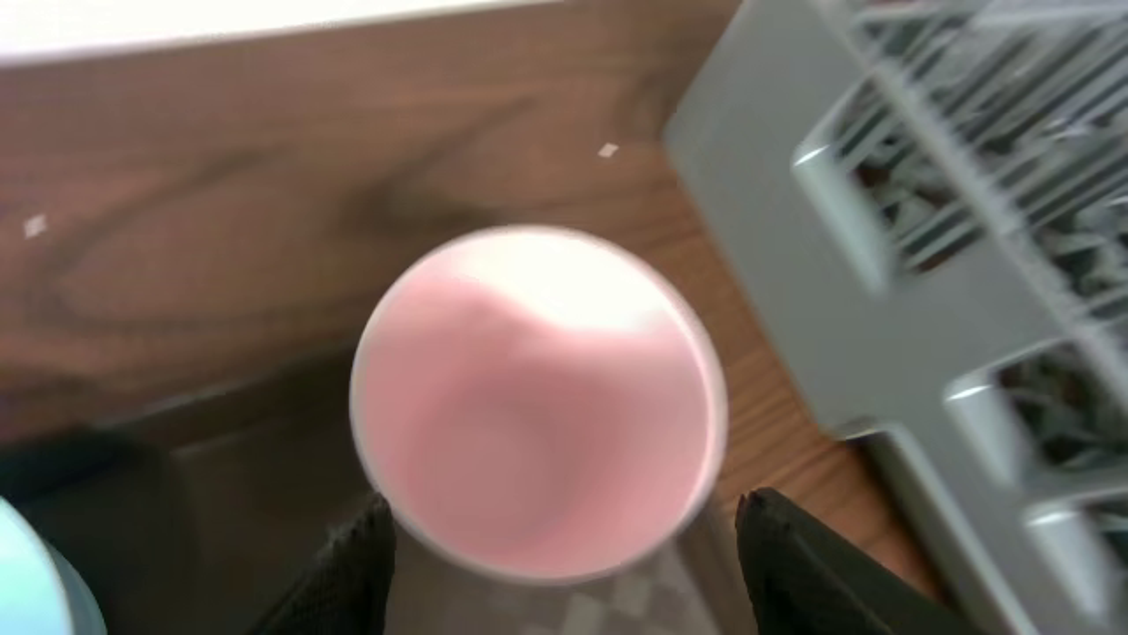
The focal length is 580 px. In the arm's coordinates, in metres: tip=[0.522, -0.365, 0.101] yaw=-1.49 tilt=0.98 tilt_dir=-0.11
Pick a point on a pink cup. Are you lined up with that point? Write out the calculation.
Pink cup: pixel (487, 334)
Where the gripper would land if lowered straight down: (537, 536)
Offset right in the image ≈ -0.011 m
Offset up in the image ≈ 0.046 m
Image right, in the arm's axes = (cos(yaw), sin(yaw)) = (cos(-1.49), sin(-1.49)) = (0.081, -0.997)
Image up, in the arm's axes = (-sin(yaw), cos(yaw)) = (0.997, 0.081)
Move = offset right × image right + offset up × image up = -0.011 × (0.081, -0.997) + 0.046 × (0.997, 0.081) = (0.045, 0.015) m
Goal = tip + move = (0.522, -0.365) + (0.045, 0.015) = (0.567, -0.350) m
Length of the move = √(0.045² + 0.015²) = 0.047 m
Lined up (within 0.02 m)? 0.047 ≥ 0.02, so no
